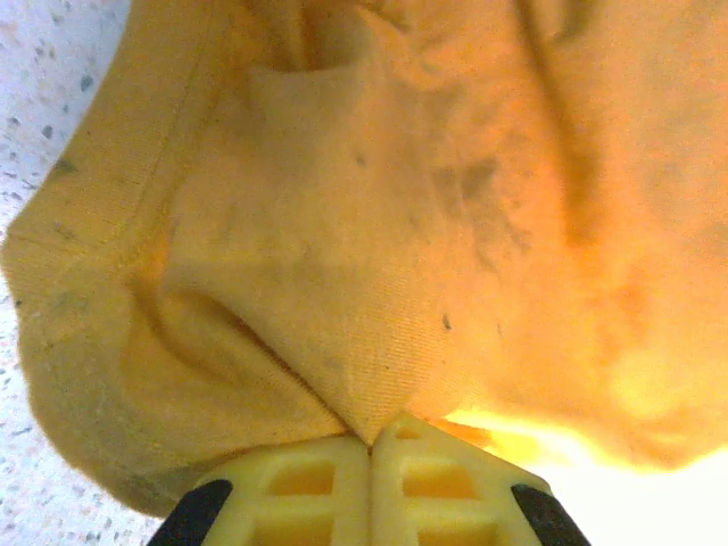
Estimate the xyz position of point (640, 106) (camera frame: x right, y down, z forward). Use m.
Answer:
(0.103, -0.062, 0.162)

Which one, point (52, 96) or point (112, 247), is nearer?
point (112, 247)

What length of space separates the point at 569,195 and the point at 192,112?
0.14 m

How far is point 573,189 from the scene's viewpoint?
168mm

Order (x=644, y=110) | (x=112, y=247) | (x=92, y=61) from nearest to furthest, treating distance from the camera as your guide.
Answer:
1. (x=112, y=247)
2. (x=92, y=61)
3. (x=644, y=110)

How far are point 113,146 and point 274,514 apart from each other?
0.10 m

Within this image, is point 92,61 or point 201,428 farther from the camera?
point 92,61

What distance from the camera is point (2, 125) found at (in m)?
0.13

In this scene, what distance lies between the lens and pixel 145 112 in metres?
0.12

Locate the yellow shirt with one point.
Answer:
(432, 205)

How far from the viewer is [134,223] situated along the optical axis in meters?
0.11

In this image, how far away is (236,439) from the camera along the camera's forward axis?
0.08 m

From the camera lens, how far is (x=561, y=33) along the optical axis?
151 mm

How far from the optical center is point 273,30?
0.13 meters

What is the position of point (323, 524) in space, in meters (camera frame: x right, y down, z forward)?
(-0.005, 0.033, 0.057)

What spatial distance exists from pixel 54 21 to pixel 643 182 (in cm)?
20.3

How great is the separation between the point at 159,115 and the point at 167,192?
0.89 inches

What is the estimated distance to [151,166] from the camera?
11.6 cm
